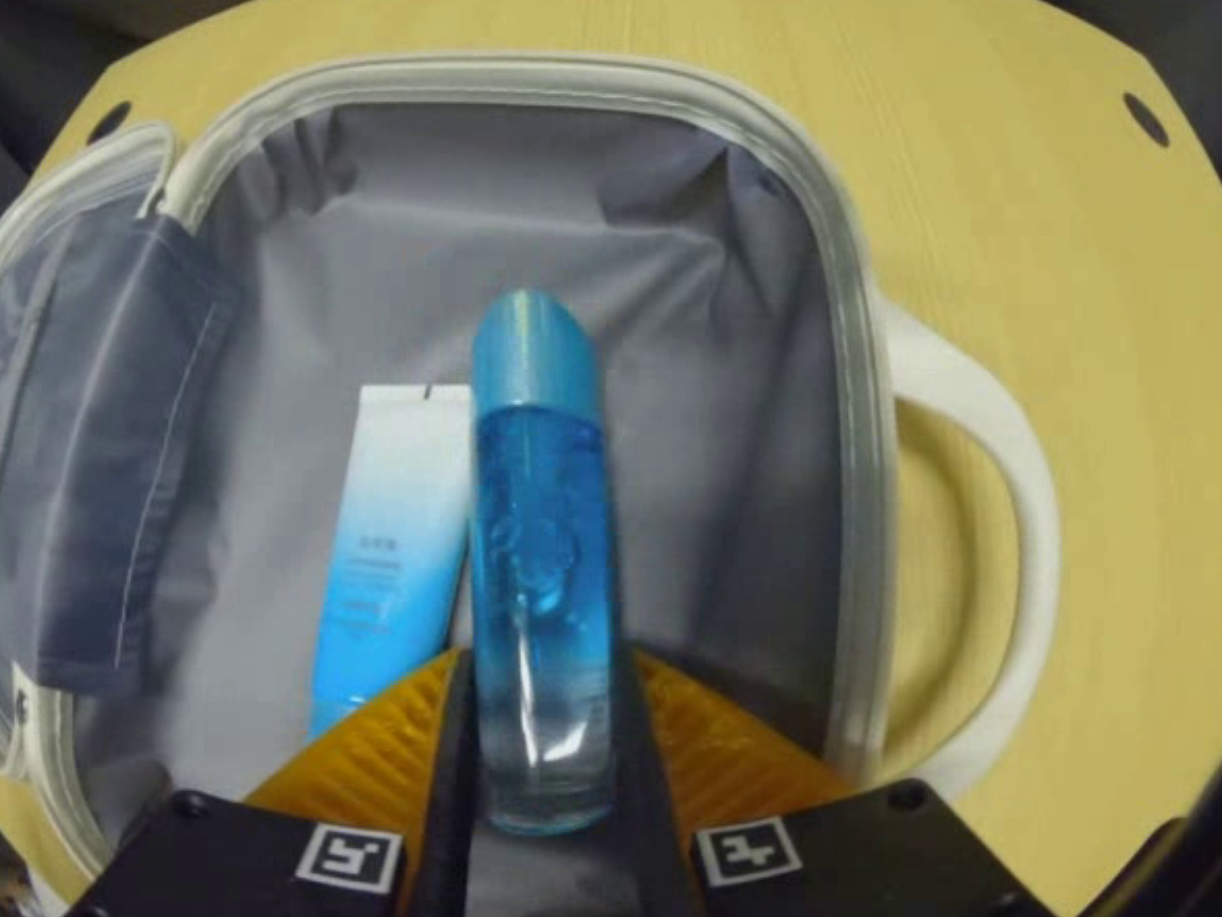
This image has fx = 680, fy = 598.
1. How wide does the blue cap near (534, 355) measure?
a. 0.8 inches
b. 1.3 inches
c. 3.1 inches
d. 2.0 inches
b. 1.3 inches
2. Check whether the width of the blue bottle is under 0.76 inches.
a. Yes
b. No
b. No
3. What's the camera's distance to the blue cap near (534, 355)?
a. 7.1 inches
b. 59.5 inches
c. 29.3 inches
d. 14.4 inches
a. 7.1 inches
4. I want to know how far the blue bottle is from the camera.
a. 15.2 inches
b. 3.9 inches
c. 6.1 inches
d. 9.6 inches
c. 6.1 inches
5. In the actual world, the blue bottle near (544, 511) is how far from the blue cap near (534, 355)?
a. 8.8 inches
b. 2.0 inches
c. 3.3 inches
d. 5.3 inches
b. 2.0 inches
